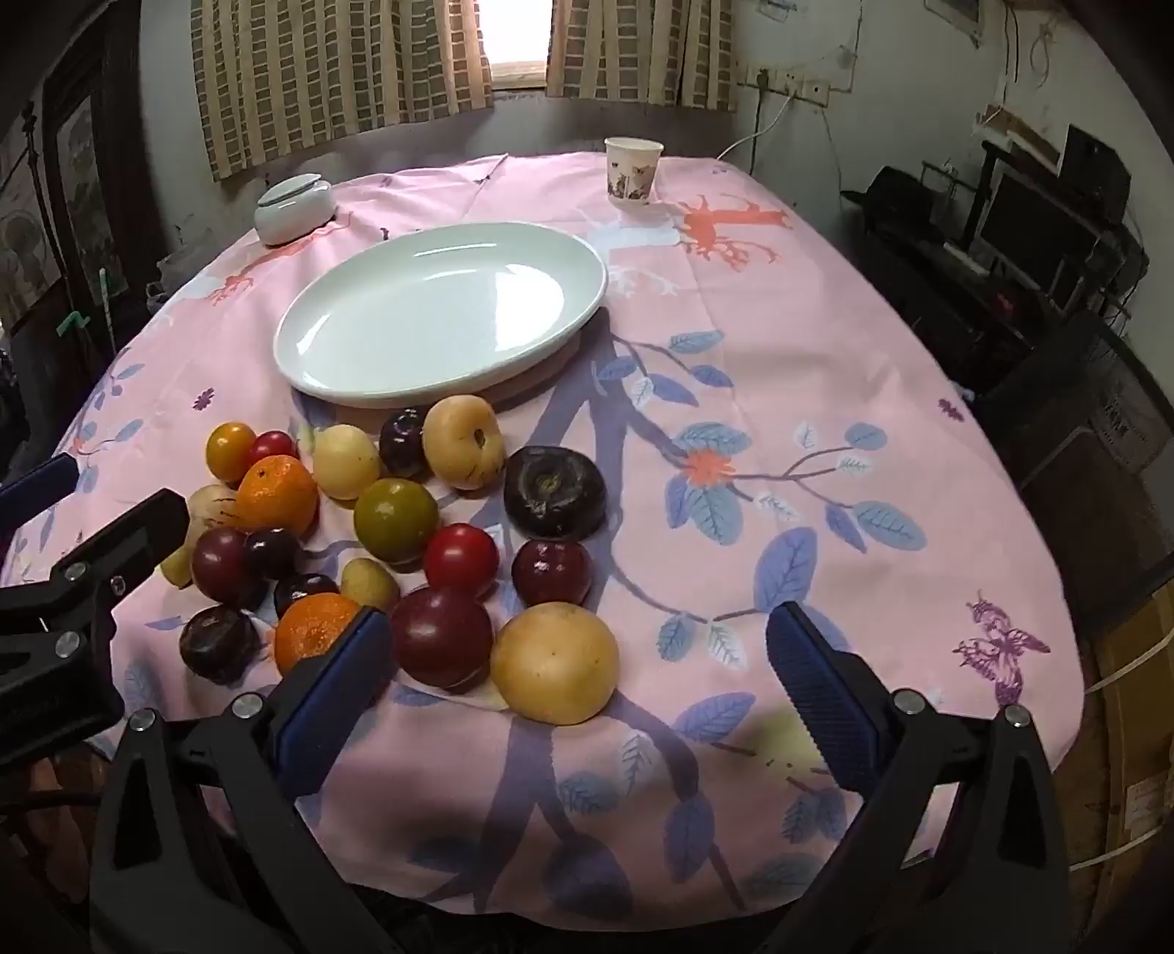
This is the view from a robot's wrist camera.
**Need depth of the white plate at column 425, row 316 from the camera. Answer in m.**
0.319 m.

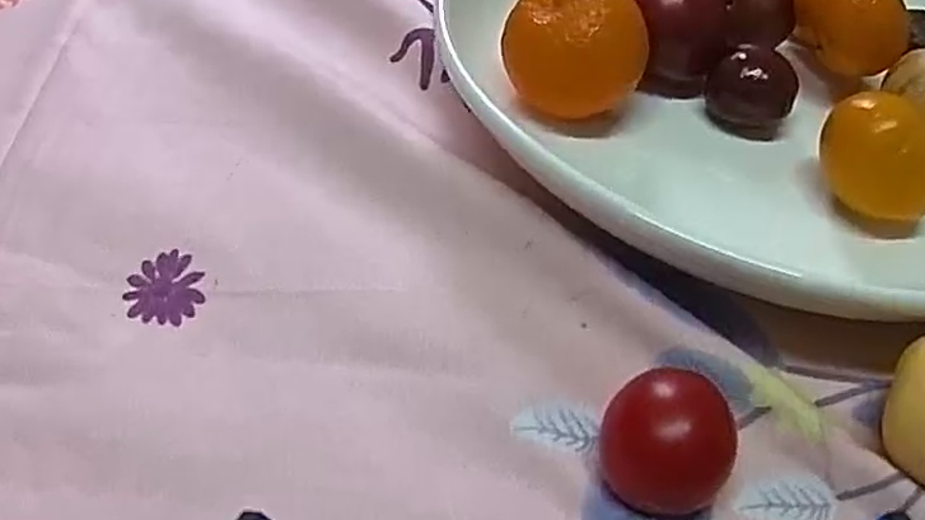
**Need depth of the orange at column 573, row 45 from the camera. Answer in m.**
0.224 m.

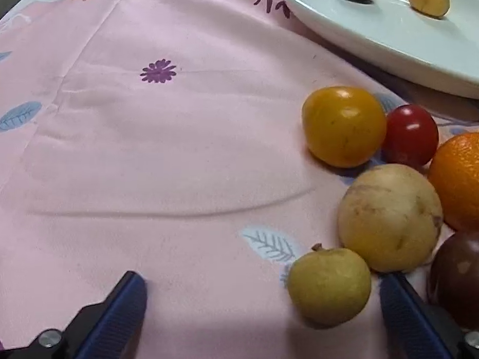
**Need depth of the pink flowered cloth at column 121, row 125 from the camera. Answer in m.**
0.165 m.

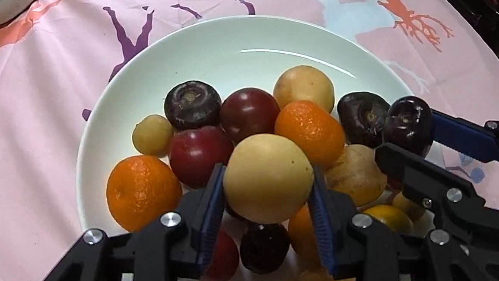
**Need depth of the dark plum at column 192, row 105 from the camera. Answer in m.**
0.175 m.

